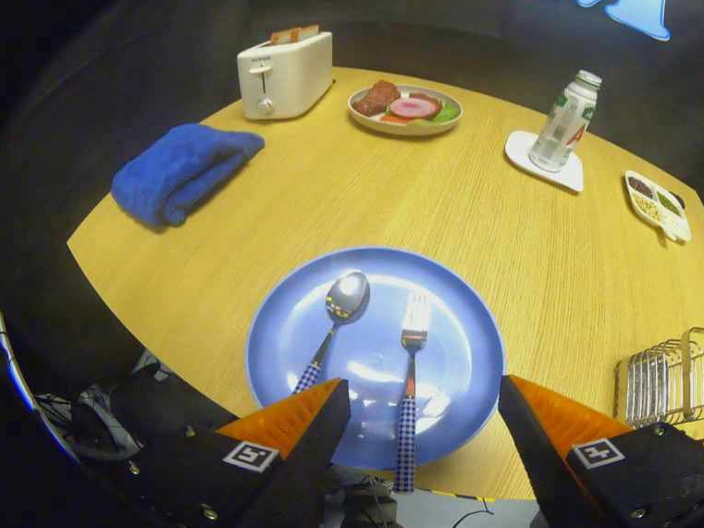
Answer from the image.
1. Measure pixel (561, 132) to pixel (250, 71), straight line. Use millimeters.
Approx. 504 millimeters.
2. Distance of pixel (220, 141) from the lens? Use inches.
Approx. 13.1 inches.
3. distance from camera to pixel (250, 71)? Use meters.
Approx. 0.381 meters.
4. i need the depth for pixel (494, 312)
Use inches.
Approx. 10.2 inches.
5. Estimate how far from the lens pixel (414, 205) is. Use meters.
Approx. 0.345 meters.
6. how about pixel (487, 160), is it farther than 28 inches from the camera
No.
